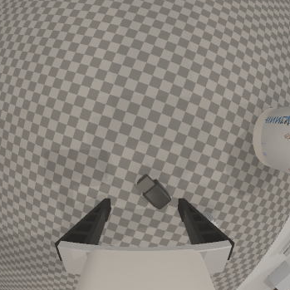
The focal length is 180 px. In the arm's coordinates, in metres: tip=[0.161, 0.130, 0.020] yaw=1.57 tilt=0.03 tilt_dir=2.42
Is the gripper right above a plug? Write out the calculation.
Plug: pixel (154, 192)
Spot straight below the gripper: (144, 193)
Error right in the image ≈ 0.009 m
Error up in the image ≈ 0.008 m
Image right, in the arm's axes = (cos(yaw), sin(yaw)) = (cos(1.57), sin(1.57)) = (0.001, 1.000)
Image up, in the arm's axes = (-sin(yaw), cos(yaw)) = (-1.000, 0.001)
Move = error right · image right + error up · image up = 0.009 · (0.001, 1.000) + 0.008 · (-1.000, 0.001) = (-0.008, 0.009) m
Goal = tip + move = (0.161, 0.130) + (-0.008, 0.009) = (0.153, 0.139) m
Distance to move = √((-0.008)² + 0.009²) = 0.012 m
Lined up (within 0.02 m)? 0.012 < 0.02, so yes
